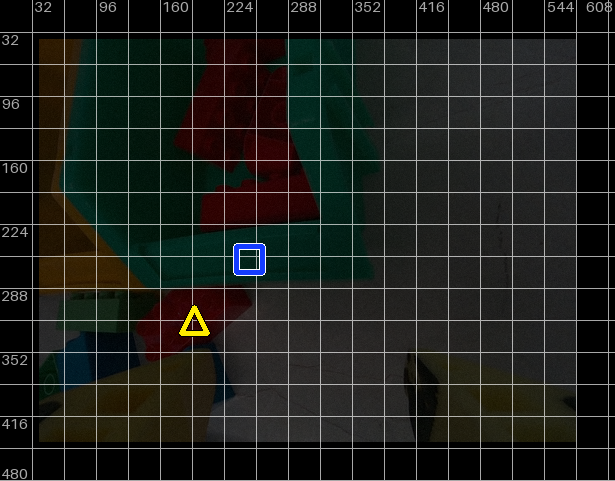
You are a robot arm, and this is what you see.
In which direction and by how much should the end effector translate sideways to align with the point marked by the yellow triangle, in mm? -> 58 mm to the left
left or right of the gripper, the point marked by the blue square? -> Left
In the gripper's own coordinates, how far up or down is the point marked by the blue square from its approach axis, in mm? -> 4 mm up
